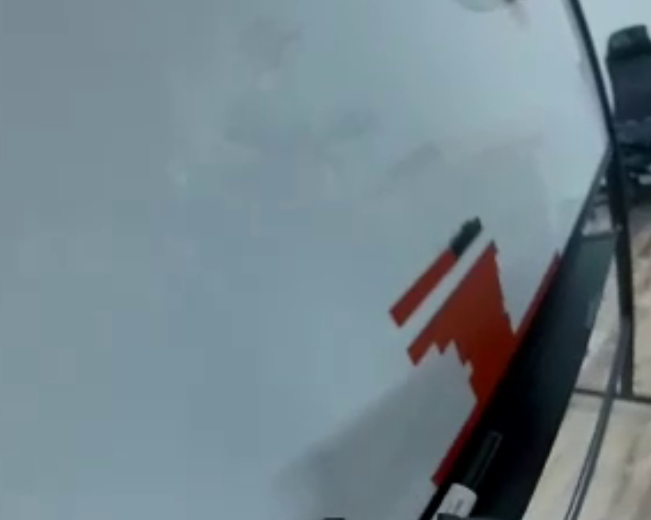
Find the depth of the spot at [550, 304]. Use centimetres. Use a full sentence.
Seen from the camera, the spot at [550, 304] lies at a depth of 25.6 centimetres.
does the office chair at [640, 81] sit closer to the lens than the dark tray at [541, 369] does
no
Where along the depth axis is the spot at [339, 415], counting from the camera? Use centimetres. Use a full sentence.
Looking through the camera, the spot at [339, 415] is about 13.0 centimetres away.
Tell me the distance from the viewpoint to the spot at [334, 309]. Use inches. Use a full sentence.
Seen from the camera, the spot at [334, 309] lies at a depth of 5.3 inches.
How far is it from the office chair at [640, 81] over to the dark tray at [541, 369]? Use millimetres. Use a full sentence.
Measured point to point, the office chair at [640, 81] and the dark tray at [541, 369] are 2289 millimetres apart.
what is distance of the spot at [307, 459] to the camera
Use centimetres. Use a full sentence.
From where the picture was taken, the spot at [307, 459] is about 11.8 centimetres away.
